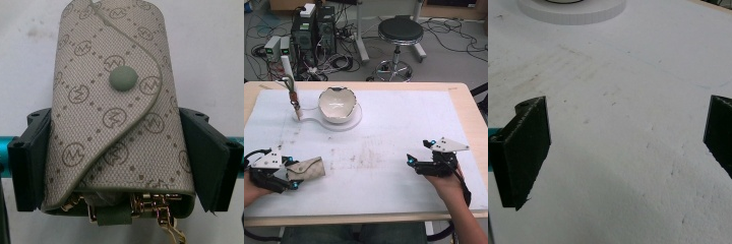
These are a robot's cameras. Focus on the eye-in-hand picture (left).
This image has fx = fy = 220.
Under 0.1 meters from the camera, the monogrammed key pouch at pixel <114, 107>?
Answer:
yep
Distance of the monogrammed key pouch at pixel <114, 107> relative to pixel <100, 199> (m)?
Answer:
~0.03 meters
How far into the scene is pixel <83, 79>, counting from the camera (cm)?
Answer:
~9 centimeters
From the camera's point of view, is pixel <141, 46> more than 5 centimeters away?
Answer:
yep
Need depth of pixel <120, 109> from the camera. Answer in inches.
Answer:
~3 inches
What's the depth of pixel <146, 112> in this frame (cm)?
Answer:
~8 centimeters
